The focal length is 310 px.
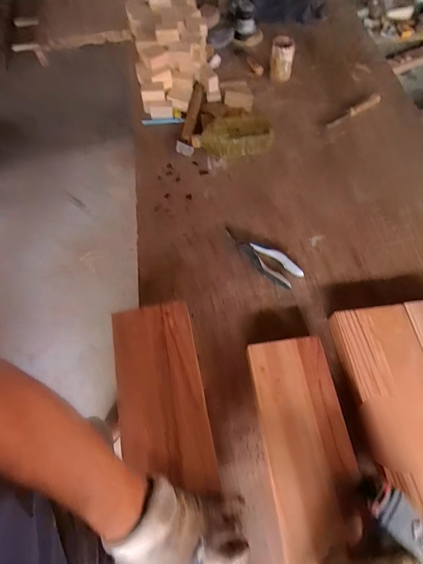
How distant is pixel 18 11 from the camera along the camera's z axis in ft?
6.675

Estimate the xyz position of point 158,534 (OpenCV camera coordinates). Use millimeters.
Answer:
(-58, 276, 338)

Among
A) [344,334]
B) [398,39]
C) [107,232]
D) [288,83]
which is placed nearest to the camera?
[344,334]

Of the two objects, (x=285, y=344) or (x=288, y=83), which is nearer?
(x=285, y=344)

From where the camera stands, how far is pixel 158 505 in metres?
0.339

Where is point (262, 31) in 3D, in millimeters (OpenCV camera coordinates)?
(168, -831, 1026)

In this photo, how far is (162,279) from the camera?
65.9 cm

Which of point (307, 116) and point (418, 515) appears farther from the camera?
point (307, 116)

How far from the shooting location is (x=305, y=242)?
0.715m

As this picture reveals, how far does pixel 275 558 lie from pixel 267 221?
635 mm

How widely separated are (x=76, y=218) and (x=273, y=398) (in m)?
1.590

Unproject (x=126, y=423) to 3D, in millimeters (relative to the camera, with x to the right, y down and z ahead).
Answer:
(-126, 210, 461)

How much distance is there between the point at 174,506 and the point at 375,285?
0.553m

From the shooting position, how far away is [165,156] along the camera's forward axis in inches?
33.24

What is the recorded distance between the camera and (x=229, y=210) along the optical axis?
0.758 m

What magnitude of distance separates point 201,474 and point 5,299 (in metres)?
1.428

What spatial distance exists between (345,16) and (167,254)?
40.97 inches

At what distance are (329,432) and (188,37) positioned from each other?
1040mm

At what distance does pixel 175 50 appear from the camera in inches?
33.52

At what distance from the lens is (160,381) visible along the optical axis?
49.9 centimetres

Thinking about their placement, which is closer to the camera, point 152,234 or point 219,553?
point 219,553

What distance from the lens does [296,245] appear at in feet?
2.330

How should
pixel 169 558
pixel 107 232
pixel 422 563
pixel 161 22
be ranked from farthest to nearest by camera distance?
pixel 107 232, pixel 161 22, pixel 422 563, pixel 169 558
